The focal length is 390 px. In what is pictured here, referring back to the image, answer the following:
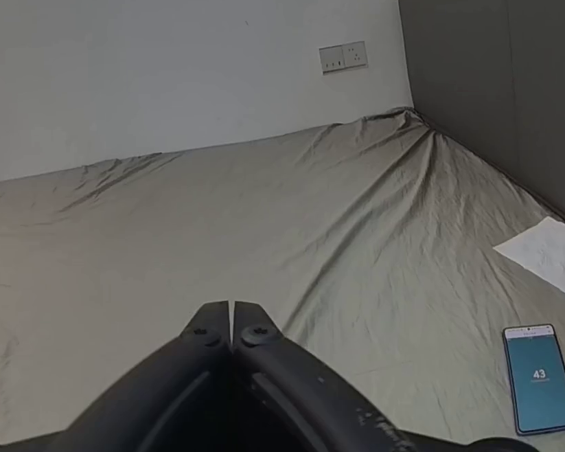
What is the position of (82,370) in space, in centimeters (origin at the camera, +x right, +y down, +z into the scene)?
(-29.7, 23.9, 53.4)

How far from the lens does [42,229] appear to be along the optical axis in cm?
100.9

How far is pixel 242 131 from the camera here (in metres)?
1.467

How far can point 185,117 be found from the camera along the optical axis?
1.433m

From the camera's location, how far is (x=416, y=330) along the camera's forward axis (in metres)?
0.524

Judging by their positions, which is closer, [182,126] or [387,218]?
[387,218]

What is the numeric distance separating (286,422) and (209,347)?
0.026 m

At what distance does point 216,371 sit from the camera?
0.088 metres

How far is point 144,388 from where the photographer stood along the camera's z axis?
0.237 ft

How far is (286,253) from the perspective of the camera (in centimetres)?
75.5

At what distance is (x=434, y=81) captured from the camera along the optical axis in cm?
109.5

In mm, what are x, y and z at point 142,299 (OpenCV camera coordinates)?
(-252, 144, 686)

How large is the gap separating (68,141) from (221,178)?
812 mm

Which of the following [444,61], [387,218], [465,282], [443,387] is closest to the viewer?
[443,387]

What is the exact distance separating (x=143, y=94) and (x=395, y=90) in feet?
3.244

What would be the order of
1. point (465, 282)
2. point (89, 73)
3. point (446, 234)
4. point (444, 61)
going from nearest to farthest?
point (465, 282), point (446, 234), point (444, 61), point (89, 73)

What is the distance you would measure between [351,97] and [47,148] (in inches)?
51.69

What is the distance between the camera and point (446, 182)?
2.857 feet

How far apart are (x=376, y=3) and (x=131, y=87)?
1002 millimetres

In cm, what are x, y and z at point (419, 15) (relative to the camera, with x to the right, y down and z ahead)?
(44.9, -63.2, 105.3)

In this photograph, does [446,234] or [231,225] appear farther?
[231,225]

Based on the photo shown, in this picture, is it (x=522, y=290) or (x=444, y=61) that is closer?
(x=522, y=290)

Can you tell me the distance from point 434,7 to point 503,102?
40.0 centimetres
